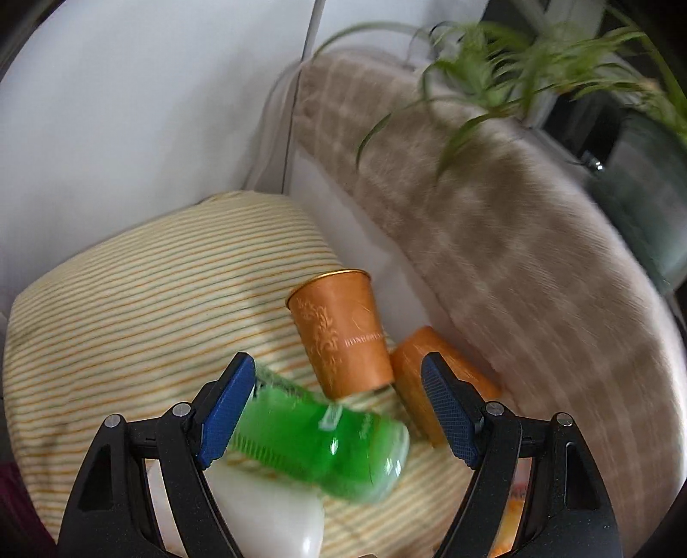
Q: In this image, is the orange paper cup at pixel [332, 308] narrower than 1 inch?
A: no
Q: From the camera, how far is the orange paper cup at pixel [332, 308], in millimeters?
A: 177 millimeters
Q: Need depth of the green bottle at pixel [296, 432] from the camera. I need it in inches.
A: 4.7 inches
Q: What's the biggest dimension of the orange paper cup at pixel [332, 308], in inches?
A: 3.3 inches
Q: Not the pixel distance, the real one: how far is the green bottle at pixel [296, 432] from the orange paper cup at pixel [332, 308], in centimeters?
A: 8.5 centimeters
